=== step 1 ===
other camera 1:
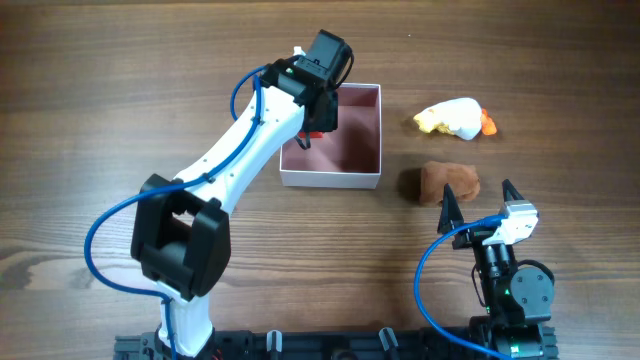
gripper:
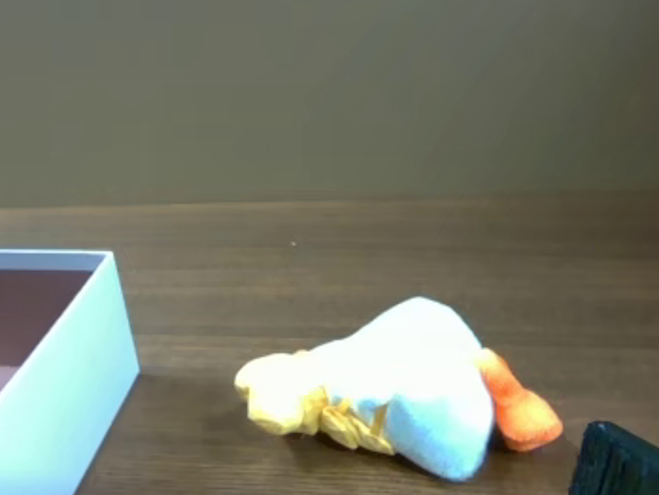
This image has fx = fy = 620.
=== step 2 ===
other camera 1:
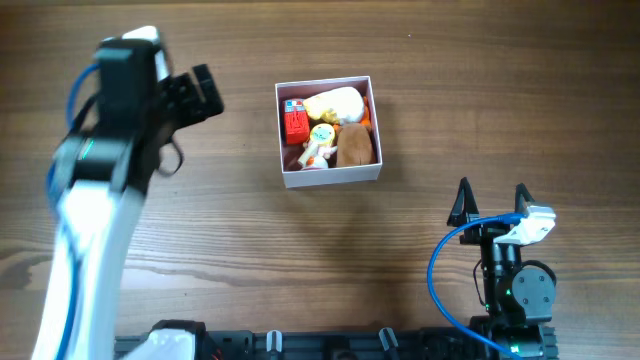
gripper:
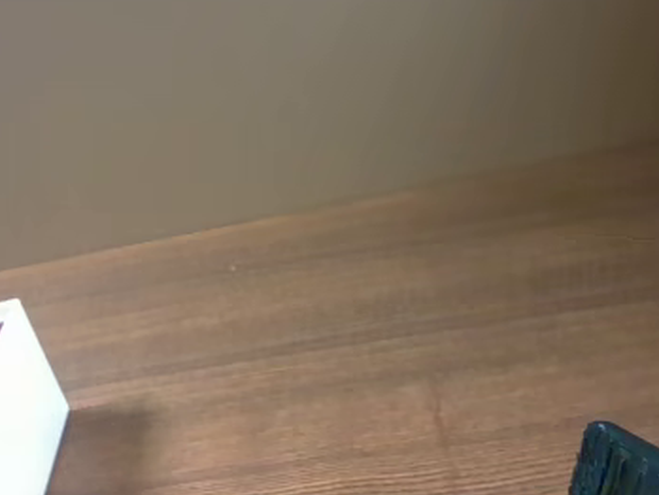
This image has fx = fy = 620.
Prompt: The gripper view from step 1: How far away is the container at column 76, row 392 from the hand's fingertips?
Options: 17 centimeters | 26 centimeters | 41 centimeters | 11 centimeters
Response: 26 centimeters

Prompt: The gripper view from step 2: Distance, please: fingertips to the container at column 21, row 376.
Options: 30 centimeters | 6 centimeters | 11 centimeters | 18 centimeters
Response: 30 centimeters

